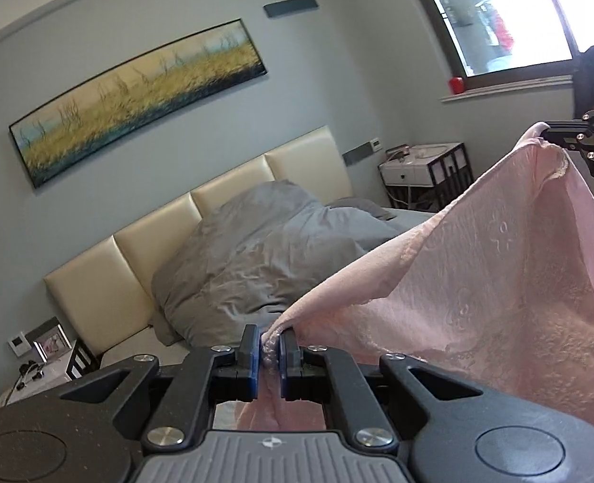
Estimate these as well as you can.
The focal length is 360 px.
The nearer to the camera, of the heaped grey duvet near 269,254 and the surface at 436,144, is the heaped grey duvet near 269,254.
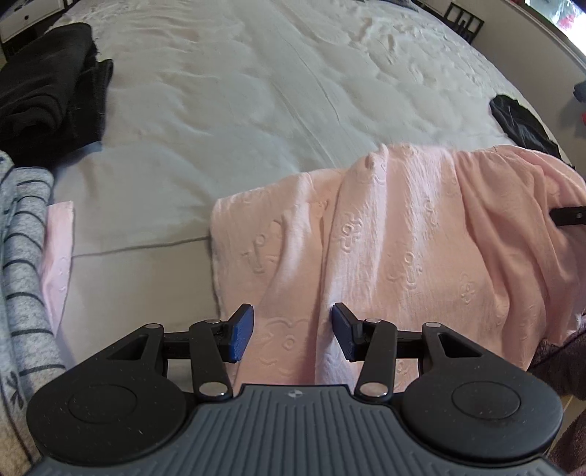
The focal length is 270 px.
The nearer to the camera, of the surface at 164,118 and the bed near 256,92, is the surface at 164,118.
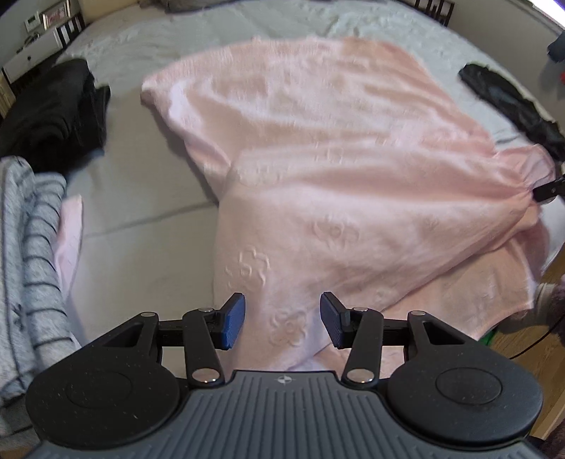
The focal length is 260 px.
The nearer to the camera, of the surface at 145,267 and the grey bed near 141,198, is the surface at 145,267.
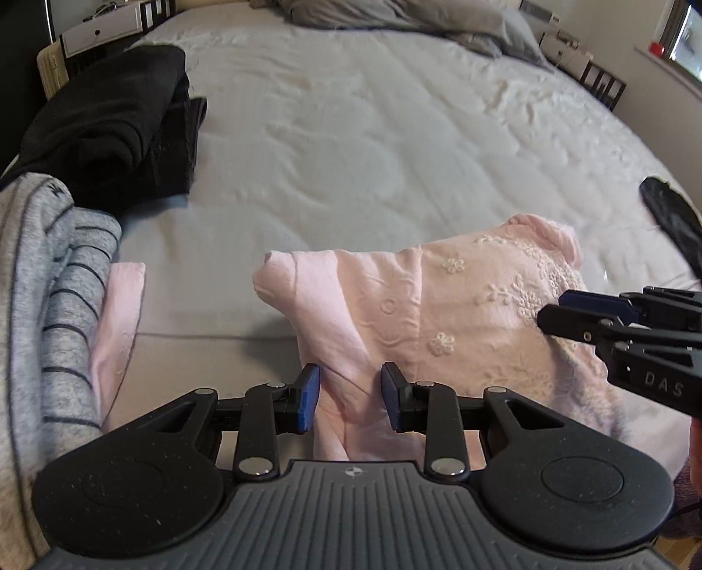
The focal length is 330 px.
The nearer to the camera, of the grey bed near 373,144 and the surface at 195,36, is the grey bed near 373,144.
